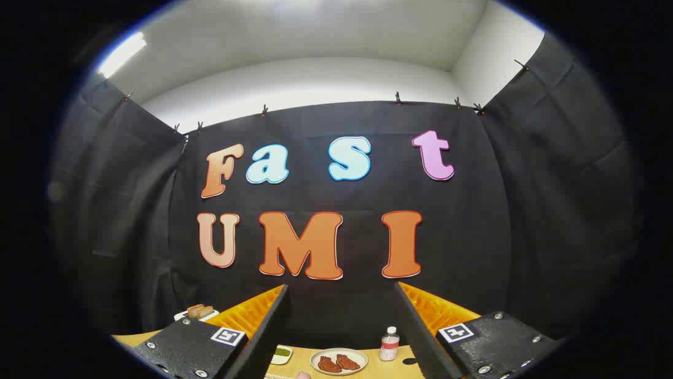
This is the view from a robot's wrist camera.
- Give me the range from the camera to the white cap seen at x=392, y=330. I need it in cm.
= 45.1
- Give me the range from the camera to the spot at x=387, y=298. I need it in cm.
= 62.4
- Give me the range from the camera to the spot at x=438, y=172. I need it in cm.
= 78.8
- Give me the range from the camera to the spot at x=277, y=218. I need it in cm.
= 78.8
